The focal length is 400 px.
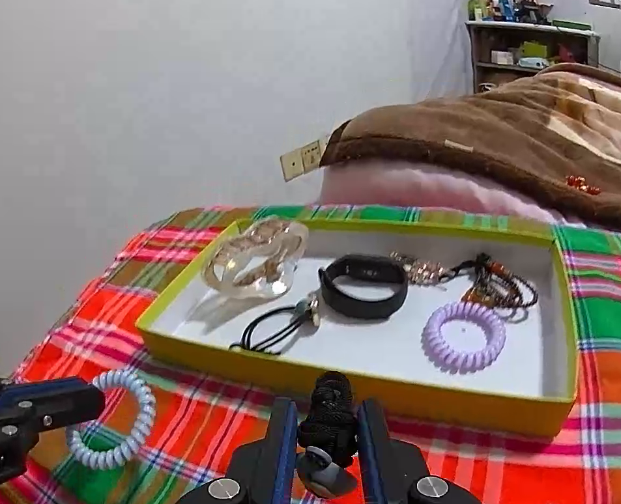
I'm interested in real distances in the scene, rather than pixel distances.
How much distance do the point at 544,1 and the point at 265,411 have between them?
107.27 inches

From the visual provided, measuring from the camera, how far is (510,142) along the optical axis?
0.515 m

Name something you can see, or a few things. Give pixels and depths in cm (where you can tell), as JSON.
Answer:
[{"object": "lilac spiral tie", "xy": [463, 338]}, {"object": "black corded ornament", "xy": [331, 417], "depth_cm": 10.9}, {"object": "pale blue spiral hair tie", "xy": [110, 428]}, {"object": "brown blanket", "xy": [521, 148], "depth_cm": 50.6}, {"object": "clear packet", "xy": [257, 264]}, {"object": "black wristband", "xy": [364, 294]}]

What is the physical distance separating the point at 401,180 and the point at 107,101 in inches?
29.03

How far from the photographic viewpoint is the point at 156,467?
0.196m

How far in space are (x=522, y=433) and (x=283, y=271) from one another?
0.212 meters

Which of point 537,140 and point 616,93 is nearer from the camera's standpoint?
point 537,140

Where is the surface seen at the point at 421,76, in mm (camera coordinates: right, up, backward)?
(505, 840, -1714)

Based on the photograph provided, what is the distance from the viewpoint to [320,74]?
1304 millimetres

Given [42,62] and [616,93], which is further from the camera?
[616,93]

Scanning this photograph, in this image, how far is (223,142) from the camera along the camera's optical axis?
3.654 feet

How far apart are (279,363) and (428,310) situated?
0.373ft

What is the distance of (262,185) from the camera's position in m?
1.258

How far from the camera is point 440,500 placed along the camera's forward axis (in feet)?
0.210

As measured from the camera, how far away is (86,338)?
1.010 ft

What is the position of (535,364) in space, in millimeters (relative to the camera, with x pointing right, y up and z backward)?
(135, -64, -206)

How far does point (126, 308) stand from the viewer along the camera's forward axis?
334mm

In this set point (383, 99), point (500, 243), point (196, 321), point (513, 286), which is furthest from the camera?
point (383, 99)
